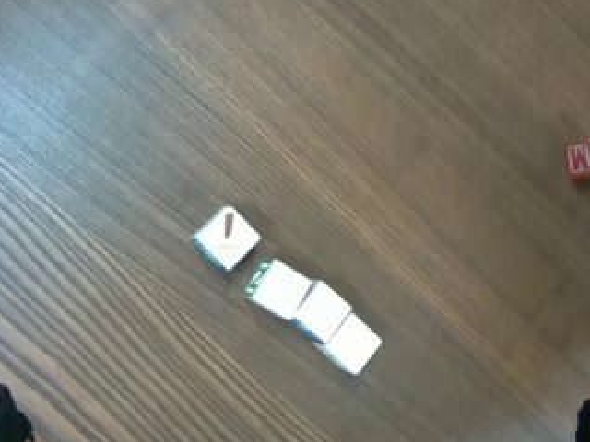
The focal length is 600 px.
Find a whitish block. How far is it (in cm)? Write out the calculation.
Location: (227, 238)
Opposite edges: (207, 257), (244, 220)
Apparent span = √((244 - 207)² + (257 - 220)²) = 52 px
Actual span ≈ 3.3 cm
Distance = focal length · actual span / apparent span = 600 · 3.3 / 52 = 38.1 cm
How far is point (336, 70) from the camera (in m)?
0.448
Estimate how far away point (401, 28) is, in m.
0.468
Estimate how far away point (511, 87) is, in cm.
49.6
